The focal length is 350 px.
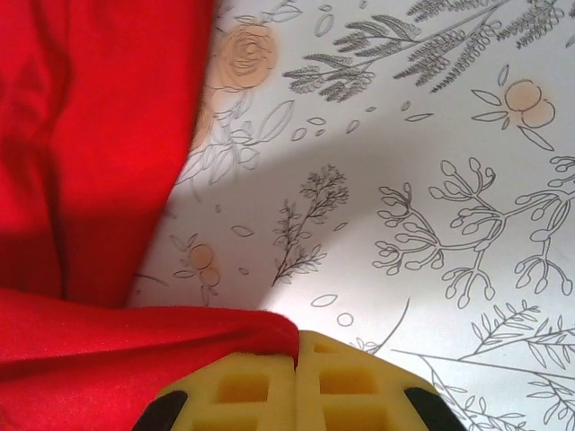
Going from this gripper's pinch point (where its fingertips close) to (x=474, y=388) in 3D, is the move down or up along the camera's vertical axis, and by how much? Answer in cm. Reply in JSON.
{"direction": "down", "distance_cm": 2.9}

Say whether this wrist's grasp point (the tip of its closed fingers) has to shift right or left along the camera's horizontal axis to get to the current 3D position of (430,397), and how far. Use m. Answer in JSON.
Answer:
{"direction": "right", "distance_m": 0.023}

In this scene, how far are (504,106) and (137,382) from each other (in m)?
0.146

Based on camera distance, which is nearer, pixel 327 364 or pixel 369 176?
pixel 327 364

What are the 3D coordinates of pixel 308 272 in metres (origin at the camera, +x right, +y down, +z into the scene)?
(0.008, 0.024, 0.145)

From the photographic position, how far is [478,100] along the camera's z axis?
0.121m

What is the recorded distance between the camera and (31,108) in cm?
16.3

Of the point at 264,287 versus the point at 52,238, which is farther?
the point at 52,238

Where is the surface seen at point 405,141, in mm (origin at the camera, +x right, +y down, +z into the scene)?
(43, -27, 129)

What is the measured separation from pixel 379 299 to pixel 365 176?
0.048m

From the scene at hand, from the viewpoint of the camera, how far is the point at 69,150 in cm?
16.6

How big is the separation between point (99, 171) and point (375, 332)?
0.468ft

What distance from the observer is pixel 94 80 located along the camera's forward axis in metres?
0.159

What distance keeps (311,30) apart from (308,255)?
0.291 ft

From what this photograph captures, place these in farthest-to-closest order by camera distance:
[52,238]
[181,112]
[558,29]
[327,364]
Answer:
1. [52,238]
2. [181,112]
3. [558,29]
4. [327,364]

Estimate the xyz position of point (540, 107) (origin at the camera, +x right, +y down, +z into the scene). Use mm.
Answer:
(83, -36, 115)

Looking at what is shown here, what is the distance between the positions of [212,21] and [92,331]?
0.127 meters

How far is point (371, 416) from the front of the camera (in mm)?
59

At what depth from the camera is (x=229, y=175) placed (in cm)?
15.1

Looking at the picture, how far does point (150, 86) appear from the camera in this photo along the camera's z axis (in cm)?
15.2

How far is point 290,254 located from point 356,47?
0.085 m

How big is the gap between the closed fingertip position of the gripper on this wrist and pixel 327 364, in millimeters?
22

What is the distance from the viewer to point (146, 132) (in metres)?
0.155

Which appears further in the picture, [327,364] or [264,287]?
[264,287]

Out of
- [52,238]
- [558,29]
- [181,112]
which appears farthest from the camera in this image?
[52,238]

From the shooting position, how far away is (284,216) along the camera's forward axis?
0.478ft

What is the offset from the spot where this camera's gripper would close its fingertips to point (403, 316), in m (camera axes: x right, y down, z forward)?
(0.043, 0.003, 0.042)
